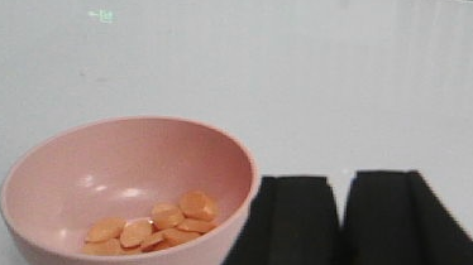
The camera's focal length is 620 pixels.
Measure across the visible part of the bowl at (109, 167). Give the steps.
True size: about 13.1 cm
Edge pixels: (12, 238), (258, 177)
Size in the image = sqrt((258 - 12)^2 + (238 - 177)^2) = 253 px
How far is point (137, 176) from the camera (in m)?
0.408
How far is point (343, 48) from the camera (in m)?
0.696
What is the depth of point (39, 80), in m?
0.560
